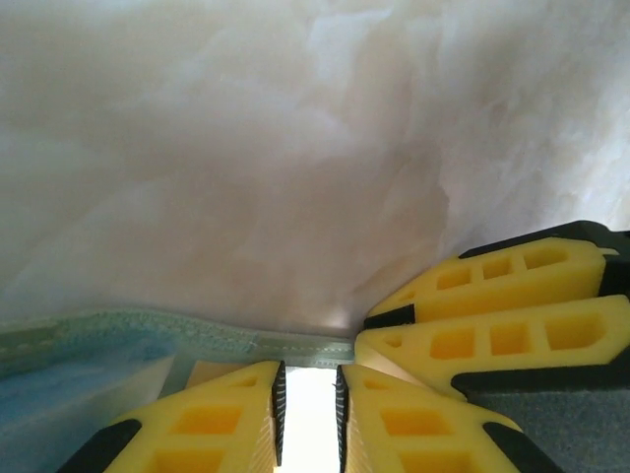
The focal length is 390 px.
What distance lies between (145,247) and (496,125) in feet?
0.35

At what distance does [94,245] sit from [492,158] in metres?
0.12

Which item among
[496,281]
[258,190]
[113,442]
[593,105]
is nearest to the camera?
[113,442]

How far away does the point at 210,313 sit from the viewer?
8.5 centimetres

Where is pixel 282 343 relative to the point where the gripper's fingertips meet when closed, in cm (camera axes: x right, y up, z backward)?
(-0.8, 0.8, -0.5)

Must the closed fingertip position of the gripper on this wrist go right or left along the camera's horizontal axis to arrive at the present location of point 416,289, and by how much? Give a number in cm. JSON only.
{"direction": "right", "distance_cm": 3.2}

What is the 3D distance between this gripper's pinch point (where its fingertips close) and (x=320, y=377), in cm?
2.1

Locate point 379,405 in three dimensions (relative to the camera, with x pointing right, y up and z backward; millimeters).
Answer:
(13, -30, -69)

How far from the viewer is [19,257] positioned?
6.2cm

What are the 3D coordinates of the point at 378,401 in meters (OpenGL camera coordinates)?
(0.013, -0.029, -0.070)

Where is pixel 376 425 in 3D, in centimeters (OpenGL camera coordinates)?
(1.1, -3.0, -6.3)

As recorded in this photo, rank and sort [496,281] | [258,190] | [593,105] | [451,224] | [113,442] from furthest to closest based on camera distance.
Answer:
[593,105] > [451,224] > [496,281] > [258,190] > [113,442]

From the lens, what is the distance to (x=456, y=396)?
7.3 centimetres

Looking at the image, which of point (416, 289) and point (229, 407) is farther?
point (416, 289)

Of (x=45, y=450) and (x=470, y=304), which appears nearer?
(x=45, y=450)

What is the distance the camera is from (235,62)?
0.07 m

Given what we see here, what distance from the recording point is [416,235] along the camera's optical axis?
0.380 ft

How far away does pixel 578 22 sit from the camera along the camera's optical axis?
0.12 meters

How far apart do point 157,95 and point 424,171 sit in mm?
73

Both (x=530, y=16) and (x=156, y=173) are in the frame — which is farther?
(x=530, y=16)

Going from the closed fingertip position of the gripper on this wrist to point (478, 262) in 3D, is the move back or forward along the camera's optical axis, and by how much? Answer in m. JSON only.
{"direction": "forward", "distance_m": 0.020}

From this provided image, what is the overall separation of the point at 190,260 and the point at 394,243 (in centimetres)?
5.9

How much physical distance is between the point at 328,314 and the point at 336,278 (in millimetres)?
11

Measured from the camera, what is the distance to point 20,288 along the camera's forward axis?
63 mm

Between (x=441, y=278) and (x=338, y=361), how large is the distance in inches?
1.56

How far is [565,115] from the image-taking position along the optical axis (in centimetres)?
14.0

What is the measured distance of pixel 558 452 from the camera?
0.226ft
